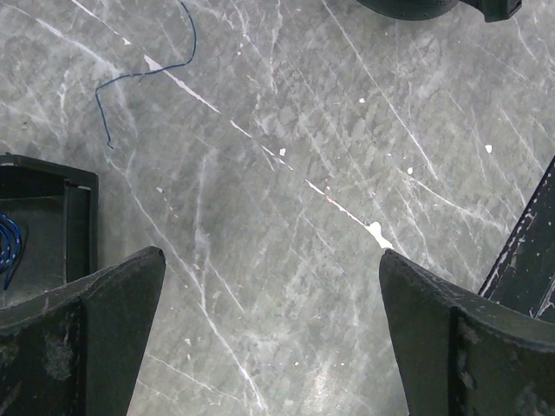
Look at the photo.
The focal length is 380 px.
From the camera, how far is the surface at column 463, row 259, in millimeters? 395 millimeters
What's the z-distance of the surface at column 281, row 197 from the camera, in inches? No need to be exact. 15 inches
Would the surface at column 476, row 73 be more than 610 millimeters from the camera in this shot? no
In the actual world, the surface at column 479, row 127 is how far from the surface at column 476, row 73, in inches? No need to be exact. 3 inches
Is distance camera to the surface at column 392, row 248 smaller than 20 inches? yes
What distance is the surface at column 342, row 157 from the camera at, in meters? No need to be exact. 0.40 meters
